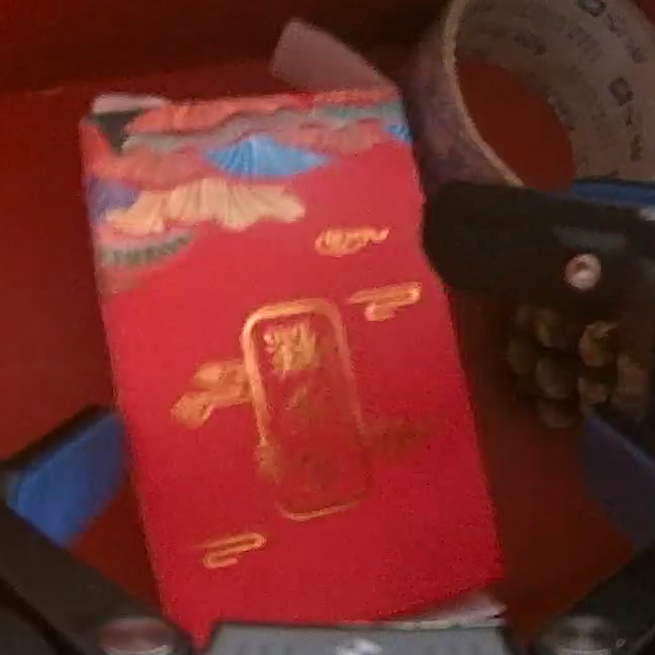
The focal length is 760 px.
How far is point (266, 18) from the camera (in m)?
0.212
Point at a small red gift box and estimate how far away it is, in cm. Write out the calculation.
Location: (275, 311)
Edges: (117, 389), (450, 324)
Span in pixels = √((450 − 117)² + (389 − 324)²) = 339 px
True span ≈ 8.0 cm
Depth = focal length × true span / span in pixels = 760 × 8.0 / 339 = 17.9 cm
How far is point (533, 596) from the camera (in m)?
0.220
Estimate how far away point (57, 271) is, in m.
0.204
